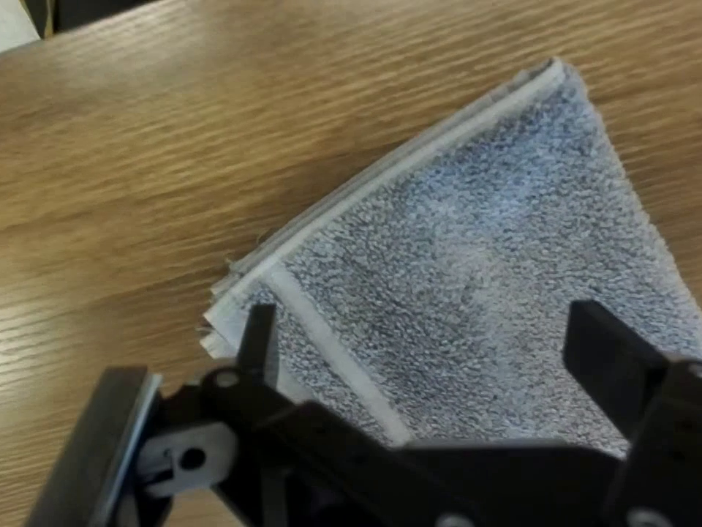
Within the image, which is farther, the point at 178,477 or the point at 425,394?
the point at 425,394

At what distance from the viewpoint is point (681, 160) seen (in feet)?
0.767

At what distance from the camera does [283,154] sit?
0.762 ft

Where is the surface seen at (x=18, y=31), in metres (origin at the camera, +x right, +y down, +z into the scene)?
(-0.550, -0.383, 0.876)

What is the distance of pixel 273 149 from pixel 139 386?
0.143 m

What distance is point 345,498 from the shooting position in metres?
0.080

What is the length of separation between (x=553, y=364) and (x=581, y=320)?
95 millimetres

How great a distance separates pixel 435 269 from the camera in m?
0.231

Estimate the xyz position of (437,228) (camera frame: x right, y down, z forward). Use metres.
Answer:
(0.036, -0.015, 0.227)

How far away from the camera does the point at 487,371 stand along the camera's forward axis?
24.2 cm

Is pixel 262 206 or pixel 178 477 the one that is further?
pixel 262 206

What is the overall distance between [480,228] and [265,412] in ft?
0.487

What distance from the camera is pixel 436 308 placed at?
0.235m

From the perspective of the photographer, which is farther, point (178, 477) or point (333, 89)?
point (333, 89)

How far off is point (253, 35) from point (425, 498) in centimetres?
19.6

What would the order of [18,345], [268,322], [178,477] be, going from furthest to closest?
[18,345], [268,322], [178,477]

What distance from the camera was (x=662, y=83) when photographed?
0.735 feet

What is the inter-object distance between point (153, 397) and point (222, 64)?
158mm

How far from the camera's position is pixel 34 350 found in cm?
26.0

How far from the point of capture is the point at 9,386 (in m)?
0.266

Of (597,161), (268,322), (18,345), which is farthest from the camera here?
(18,345)

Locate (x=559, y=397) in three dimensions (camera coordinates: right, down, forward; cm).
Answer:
(9.4, 6.1, 24.6)

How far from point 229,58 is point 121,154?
0.063 metres
